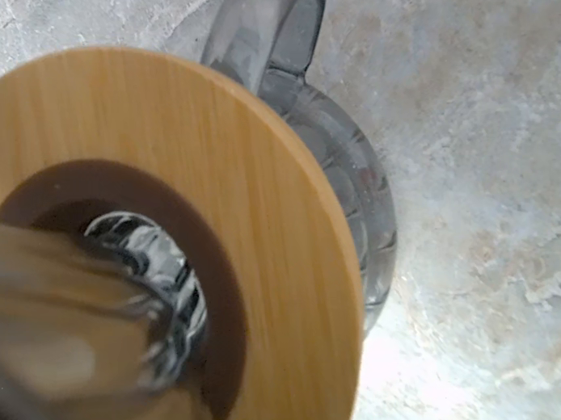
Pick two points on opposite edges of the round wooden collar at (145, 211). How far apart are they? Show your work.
Real span ≈ 8.9 cm
Edge pixels: (7, 72), (350, 417)
Span in pixels = √((350 - 7)² + (417 - 72)²) = 486 px
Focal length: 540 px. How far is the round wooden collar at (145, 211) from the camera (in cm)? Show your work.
Distance from the camera = focal length · real span / span in pixels = 540 · 8.9 / 486 = 9.9 cm
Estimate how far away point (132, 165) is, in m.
0.10
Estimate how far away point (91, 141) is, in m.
0.10
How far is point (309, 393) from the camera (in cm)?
9.7
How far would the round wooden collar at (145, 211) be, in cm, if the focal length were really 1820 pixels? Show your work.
Distance from the camera = focal length · real span / span in pixels = 1820 · 8.9 / 486 = 33.3 cm
